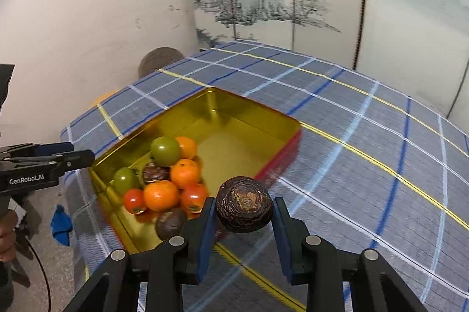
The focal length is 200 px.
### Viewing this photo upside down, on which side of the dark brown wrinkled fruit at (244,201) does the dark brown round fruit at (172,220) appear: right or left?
right

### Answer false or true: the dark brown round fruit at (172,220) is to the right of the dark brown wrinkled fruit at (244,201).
false

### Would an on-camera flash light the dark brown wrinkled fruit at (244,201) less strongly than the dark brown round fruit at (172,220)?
no

